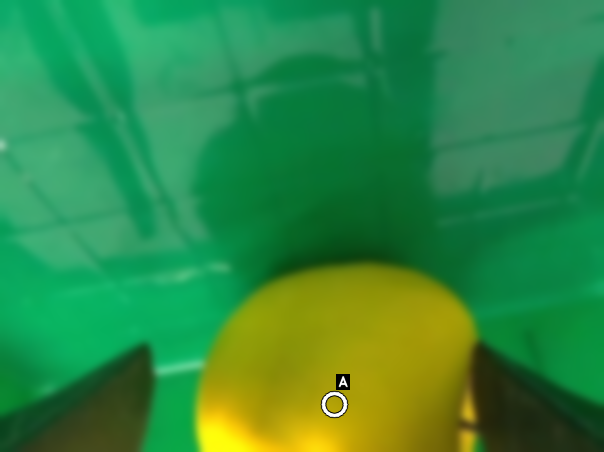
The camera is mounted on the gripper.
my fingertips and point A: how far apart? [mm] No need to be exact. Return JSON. {"value_mm": 23}
